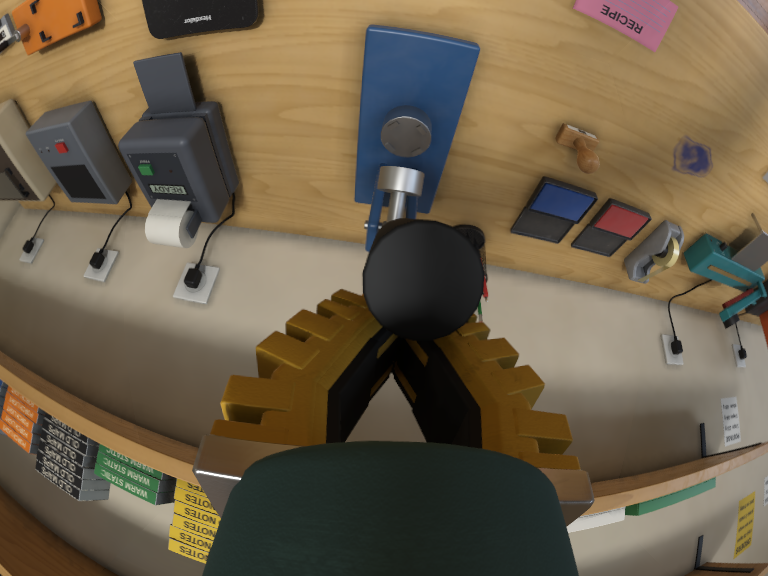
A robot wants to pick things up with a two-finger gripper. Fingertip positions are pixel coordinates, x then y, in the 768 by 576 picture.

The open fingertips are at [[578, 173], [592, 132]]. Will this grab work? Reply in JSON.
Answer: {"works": true}

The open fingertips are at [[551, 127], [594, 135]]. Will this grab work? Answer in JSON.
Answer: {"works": false, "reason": "misses"}

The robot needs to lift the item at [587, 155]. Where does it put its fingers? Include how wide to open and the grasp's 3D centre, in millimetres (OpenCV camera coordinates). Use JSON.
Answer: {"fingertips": [[570, 156], [597, 150]], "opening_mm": 41, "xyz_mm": [266, -179, 362]}

